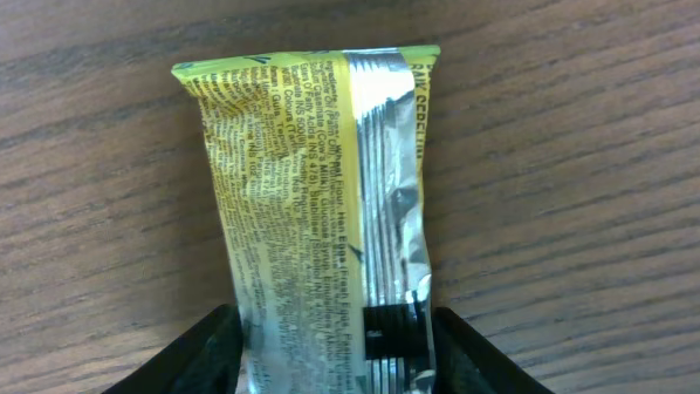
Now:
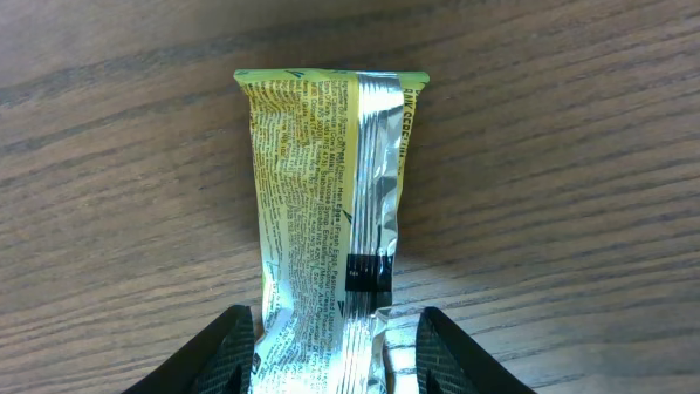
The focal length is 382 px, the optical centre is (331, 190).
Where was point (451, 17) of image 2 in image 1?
[469, 2]
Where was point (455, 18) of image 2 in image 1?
[475, 3]
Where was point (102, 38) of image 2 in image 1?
[2, 30]
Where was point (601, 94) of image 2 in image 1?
[661, 100]
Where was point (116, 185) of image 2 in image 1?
[28, 228]
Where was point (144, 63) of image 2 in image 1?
[62, 65]
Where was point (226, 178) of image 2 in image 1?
[177, 216]
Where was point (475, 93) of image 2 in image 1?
[502, 100]
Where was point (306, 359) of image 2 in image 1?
out of view
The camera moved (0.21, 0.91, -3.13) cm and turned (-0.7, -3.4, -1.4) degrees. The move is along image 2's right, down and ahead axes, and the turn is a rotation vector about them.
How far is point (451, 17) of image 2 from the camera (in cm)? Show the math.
Match in image 1: (469, 2)
Lens distortion: small
Without the rotation = (469, 2) rotated by (0.7, 3.4, 1.4) degrees = (501, -5)
Disparity in x = 501 - 451 = 50 px
Pixels from centre = 501 - 331 = 170 px
Depth = (focal length · move right - pixels from centre · move ahead) / disparity = (382 · 0.21 - 170 · (-3.13)) / 50 = (80.22 - (-532.1)) / 50 = 612.32 / 50 = 12.2 cm
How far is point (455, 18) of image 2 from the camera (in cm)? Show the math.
Match in image 1: (475, 3)
Lens distortion: small
Without the rotation = (475, 3) rotated by (0.7, 3.4, 1.4) degrees = (507, -4)
Disparity in x = 507 - 455 = 52 px
Pixels from centre = 507 - 331 = 176 px
Depth = (focal length · move right - pixels from centre · move ahead) / disparity = (382 · 0.21 - 176 · (-3.13)) / 52 = (80.22 - (-550.88)) / 52 = 631.1 / 52 = 12.1 cm
